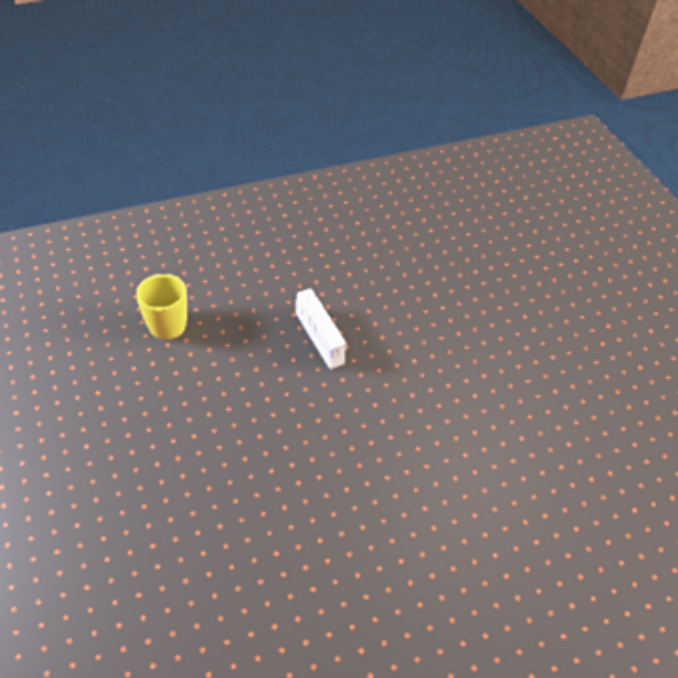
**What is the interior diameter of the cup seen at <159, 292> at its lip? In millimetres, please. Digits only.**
44

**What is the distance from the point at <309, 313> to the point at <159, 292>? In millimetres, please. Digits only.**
155

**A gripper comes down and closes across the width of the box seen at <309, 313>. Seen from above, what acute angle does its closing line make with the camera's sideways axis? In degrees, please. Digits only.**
29

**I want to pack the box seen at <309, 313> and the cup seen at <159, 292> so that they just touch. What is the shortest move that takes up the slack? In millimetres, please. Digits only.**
111

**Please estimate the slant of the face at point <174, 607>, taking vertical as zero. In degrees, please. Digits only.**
90

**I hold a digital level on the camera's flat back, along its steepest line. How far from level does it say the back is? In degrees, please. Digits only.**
40

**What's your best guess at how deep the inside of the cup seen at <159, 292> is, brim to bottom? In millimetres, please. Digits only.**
46

